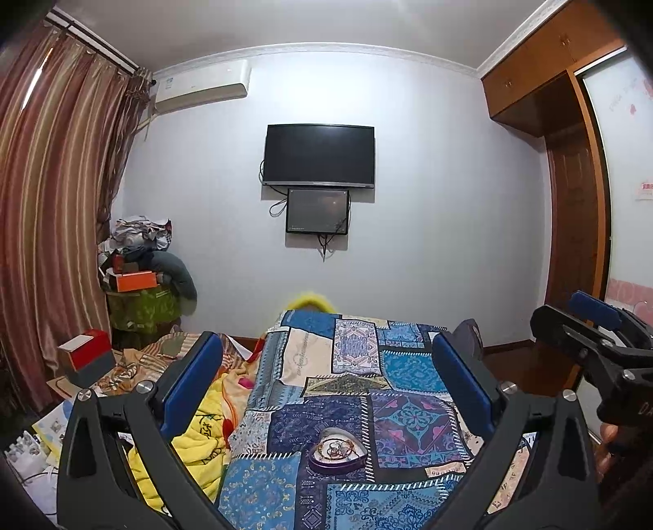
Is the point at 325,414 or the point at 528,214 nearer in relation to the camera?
the point at 325,414

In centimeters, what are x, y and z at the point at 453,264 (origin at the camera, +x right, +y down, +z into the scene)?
(93.6, 1.2, 169.8)

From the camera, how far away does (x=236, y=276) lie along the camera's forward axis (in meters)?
1.71

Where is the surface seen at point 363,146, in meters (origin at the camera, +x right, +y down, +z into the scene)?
(0.240, -0.779, 1.536)

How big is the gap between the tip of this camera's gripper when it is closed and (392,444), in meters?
0.44

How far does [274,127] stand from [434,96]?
1.28 meters

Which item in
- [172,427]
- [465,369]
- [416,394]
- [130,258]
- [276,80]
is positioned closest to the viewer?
[172,427]

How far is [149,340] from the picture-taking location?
129.2cm

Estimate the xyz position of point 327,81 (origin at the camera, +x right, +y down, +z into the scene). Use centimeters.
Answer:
(0.4, -137.0, 153.8)

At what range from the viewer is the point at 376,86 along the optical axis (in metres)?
1.54

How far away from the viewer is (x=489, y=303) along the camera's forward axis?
68.47 inches

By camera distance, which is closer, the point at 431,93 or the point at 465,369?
the point at 465,369

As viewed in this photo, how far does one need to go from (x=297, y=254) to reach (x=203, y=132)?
1228mm

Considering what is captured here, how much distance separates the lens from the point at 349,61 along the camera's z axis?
4.960 ft

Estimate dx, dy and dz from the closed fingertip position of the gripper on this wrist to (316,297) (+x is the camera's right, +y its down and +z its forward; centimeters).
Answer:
(-7.5, 20.2, 159.4)

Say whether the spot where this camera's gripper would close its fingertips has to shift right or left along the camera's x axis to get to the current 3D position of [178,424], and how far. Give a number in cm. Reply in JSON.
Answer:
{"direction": "left", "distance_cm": 5.6}

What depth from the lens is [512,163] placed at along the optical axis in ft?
5.25

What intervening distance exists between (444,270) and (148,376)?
1.87 meters

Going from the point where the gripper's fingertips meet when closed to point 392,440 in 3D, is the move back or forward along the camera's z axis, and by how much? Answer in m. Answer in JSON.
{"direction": "forward", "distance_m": 0.271}

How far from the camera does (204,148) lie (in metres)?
1.60

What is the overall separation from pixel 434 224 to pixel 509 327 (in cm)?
123.6

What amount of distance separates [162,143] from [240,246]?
117.6cm

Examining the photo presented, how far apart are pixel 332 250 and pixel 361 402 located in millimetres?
1254

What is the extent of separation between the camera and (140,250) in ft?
4.28

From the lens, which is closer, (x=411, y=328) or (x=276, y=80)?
(x=411, y=328)

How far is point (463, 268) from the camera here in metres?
1.70

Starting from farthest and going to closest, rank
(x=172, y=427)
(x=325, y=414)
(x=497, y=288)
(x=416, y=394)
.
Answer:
(x=497, y=288)
(x=416, y=394)
(x=325, y=414)
(x=172, y=427)
